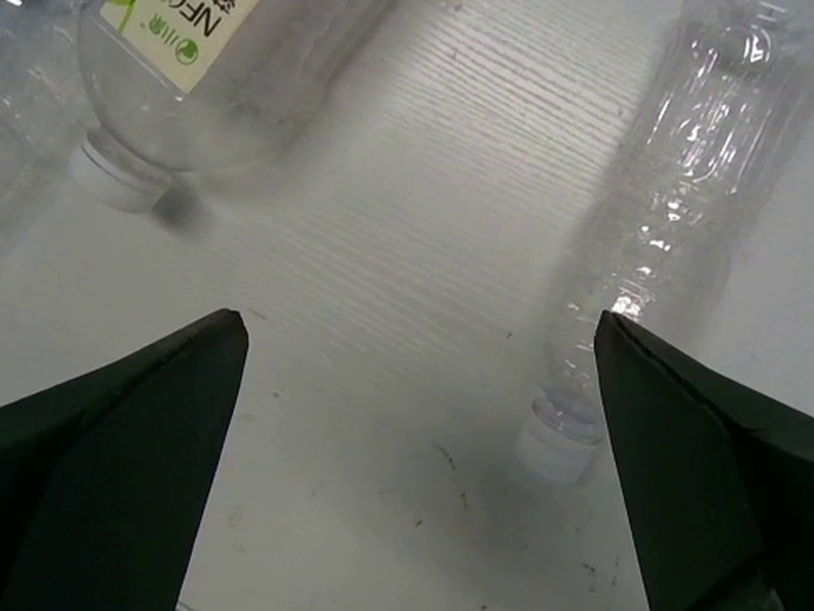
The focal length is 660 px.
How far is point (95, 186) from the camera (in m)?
0.277
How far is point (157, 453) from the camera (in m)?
0.106
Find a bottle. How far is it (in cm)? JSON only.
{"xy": [744, 72], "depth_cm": 28.9}
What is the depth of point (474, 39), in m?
0.306
